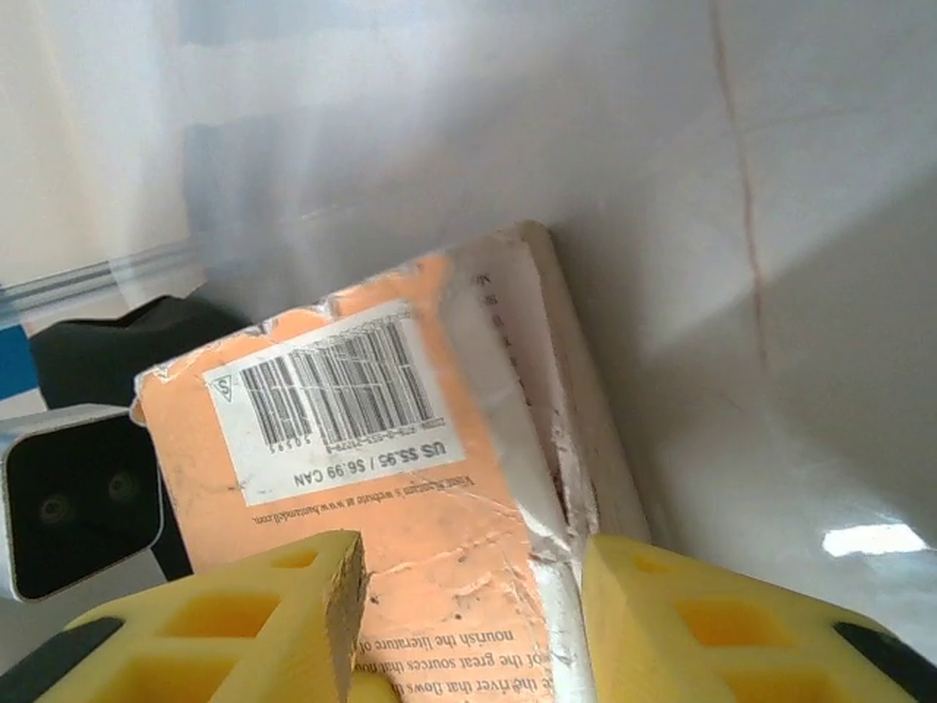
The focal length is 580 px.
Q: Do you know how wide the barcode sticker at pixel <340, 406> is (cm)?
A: Somewhere near 2.9 centimetres.
